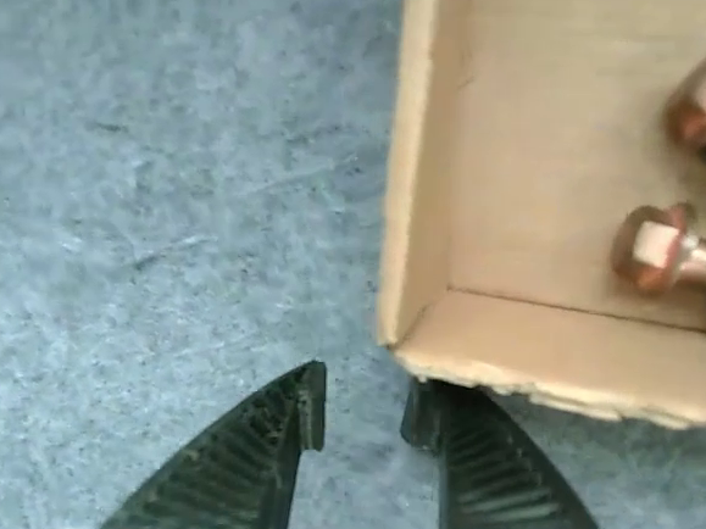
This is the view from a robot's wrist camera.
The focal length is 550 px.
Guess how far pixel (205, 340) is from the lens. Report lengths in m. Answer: 0.157 m.
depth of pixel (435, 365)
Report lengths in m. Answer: 0.090 m.
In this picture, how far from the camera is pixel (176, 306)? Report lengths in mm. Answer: 158 mm.
